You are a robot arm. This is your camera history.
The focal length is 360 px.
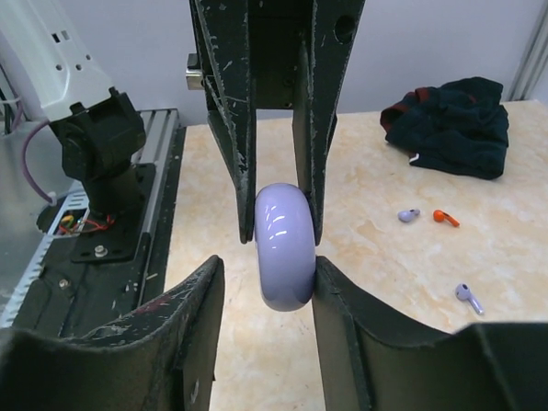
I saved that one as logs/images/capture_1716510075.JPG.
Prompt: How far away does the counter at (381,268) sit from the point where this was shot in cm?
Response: That's 39.4 centimeters.

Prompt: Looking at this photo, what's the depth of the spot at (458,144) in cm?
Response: Around 52.3 centimeters.

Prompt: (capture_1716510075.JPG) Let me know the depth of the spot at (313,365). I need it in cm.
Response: Approximately 31.1 centimeters.

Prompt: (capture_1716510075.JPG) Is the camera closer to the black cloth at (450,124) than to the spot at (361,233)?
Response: Nope.

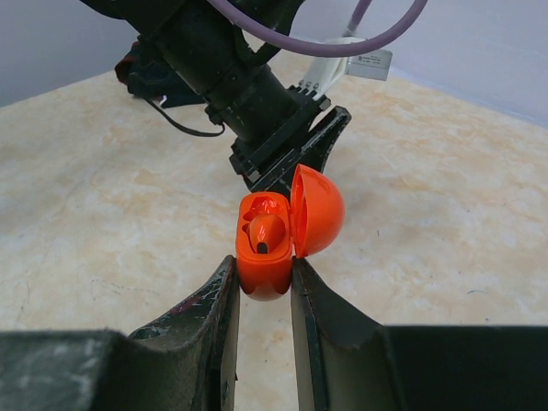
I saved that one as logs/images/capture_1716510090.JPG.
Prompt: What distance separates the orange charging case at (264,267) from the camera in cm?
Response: Looks like 12.0 centimeters.

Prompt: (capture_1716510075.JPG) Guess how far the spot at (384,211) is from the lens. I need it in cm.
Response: Approximately 46.9 centimeters.

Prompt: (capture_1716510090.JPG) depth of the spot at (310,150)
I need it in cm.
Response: That's 28.8 centimeters.

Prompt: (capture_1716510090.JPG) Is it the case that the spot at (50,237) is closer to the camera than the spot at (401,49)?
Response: Yep.

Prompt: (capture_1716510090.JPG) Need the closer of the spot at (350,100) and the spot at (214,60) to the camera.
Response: The spot at (214,60) is nearer.

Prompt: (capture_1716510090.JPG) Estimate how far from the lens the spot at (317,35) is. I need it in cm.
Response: 74.6 centimeters from the camera.

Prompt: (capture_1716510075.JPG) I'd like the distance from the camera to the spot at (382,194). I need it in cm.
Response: Approximately 49.6 centimeters.

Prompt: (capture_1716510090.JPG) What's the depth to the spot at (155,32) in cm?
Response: That's 23.7 centimeters.

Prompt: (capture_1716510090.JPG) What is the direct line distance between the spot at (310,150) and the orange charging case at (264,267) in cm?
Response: Close to 18.2 centimeters.

